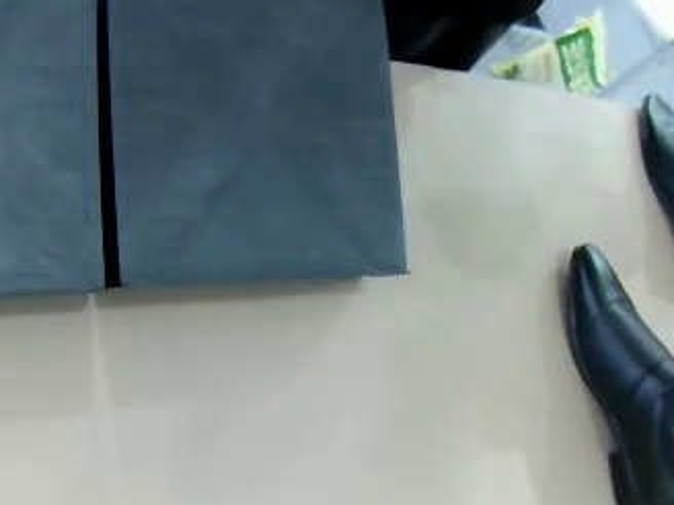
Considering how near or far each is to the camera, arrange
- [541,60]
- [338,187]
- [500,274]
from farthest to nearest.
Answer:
1. [541,60]
2. [500,274]
3. [338,187]

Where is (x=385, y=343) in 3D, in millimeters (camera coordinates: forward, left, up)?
(586, -39, -71)

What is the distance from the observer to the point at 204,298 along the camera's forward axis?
0.525m

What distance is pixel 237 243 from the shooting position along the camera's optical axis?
1.571 feet

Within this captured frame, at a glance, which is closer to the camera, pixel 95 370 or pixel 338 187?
pixel 95 370

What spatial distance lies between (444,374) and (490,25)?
13.96 inches

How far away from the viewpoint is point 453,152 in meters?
0.700

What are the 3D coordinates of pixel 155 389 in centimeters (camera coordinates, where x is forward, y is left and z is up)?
(48.4, 12.2, -9.1)

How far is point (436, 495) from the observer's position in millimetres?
560

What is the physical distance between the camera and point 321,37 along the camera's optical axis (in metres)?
0.529

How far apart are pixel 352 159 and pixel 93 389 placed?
240 millimetres

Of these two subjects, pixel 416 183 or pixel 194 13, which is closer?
pixel 194 13

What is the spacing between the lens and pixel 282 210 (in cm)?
49.8

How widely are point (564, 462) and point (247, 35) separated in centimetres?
45.0

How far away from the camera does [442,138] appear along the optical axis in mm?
701

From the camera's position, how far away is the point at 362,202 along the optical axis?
0.532 meters

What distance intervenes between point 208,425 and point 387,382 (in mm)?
152

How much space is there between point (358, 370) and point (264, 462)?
108 mm

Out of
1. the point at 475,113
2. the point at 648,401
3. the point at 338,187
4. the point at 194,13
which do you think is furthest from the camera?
the point at 475,113

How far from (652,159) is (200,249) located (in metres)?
0.622

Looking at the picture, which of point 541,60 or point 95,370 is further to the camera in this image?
point 541,60

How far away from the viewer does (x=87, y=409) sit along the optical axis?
456 millimetres

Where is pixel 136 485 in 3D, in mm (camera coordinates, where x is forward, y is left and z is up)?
(453, 129, -150)
